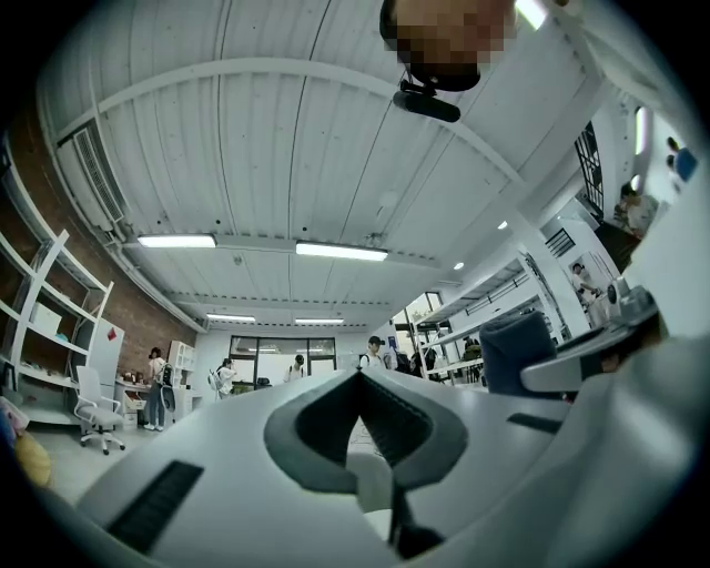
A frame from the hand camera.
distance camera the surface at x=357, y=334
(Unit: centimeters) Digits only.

575.6

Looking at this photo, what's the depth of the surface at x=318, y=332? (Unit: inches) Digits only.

213.8

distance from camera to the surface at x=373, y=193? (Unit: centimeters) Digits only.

179.8

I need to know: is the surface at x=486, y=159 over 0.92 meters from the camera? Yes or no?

yes

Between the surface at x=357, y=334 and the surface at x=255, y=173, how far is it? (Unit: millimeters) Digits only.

5370

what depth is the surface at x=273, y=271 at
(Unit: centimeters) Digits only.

279.4

